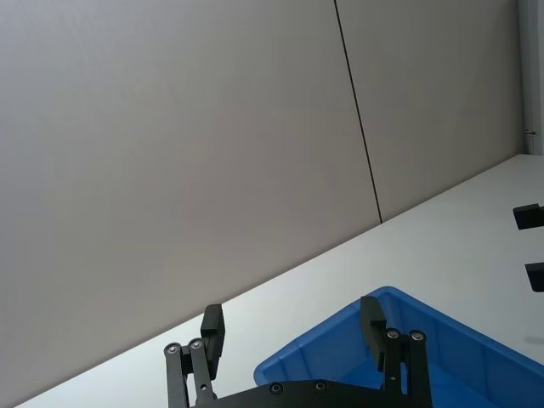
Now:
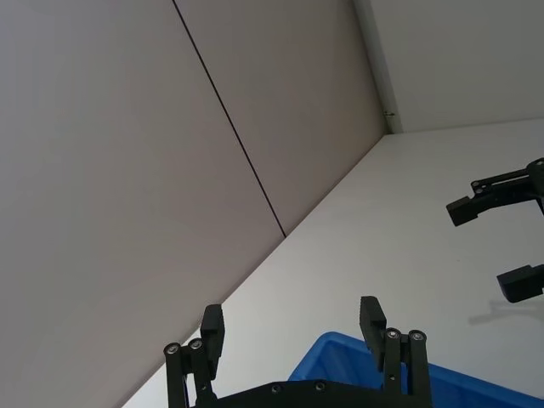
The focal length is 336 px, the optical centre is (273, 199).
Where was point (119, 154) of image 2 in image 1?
[263, 118]
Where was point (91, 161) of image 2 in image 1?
[243, 119]
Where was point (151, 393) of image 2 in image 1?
[242, 305]
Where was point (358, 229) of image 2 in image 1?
[454, 231]
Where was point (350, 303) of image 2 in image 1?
[423, 286]
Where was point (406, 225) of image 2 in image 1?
[506, 238]
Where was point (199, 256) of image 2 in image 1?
[303, 215]
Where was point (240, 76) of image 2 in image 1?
[375, 71]
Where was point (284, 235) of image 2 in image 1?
[380, 221]
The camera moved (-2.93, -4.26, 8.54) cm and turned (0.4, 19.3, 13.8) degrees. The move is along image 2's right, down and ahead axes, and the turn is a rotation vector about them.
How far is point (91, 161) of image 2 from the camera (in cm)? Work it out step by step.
Match in image 1: (243, 119)
Lens distortion: small
With the camera's turn undone = (243, 119) rotated by (-0.4, -19.3, -13.8) degrees = (101, 138)
Disparity in y = 138 − 161 = -23 px
Pixels from centre = 138 − 199 = -61 px
Depth = (focal length × move down − pixels from centre × move ahead) ÷ disparity = (336 × (-4.26) − (-61) × 8.54) ÷ (-23) = (-1431.36 − (-520.94)) ÷ (-23) = -910.42 ÷ (-23) = 39.6 cm
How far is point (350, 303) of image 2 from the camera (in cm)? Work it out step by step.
Match in image 1: (423, 286)
Lens distortion: small
With the camera's turn undone = (423, 286) rotated by (-0.4, -19.3, -13.8) degrees = (317, 258)
Disparity in y = 258 − 303 = -45 px
Pixels from centre = 258 − 199 = 59 px
Depth = (focal length × move down − pixels from centre × move ahead) ÷ disparity = (336 × (-4.26) − 59 × 8.54) ÷ (-45) = (-1431.36 − 503.86) ÷ (-45) = -1935.22 ÷ (-45) = 43.0 cm
